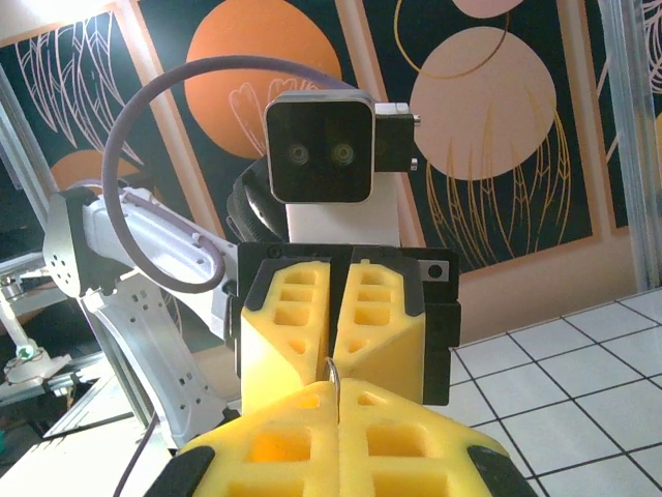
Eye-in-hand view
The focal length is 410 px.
The real-world distance between the spot at pixel (205, 257) and the spot at pixel (584, 223) is approximately 72cm.
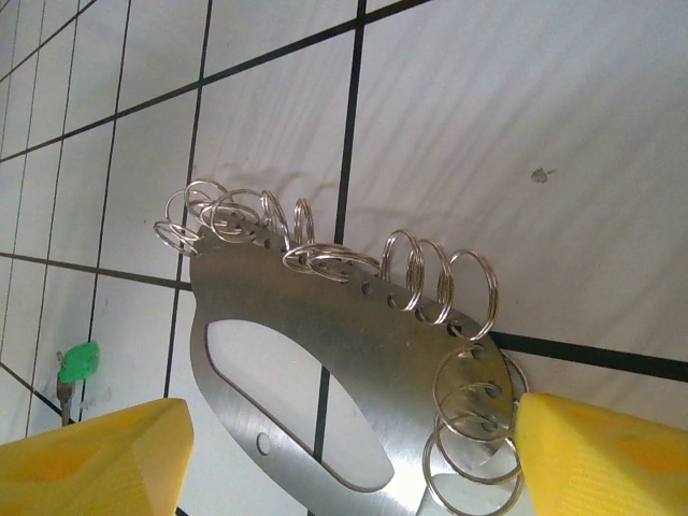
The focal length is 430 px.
The real-world distance between the spot at pixel (581, 359) and the spot at pixel (323, 24) is approximately 14cm.
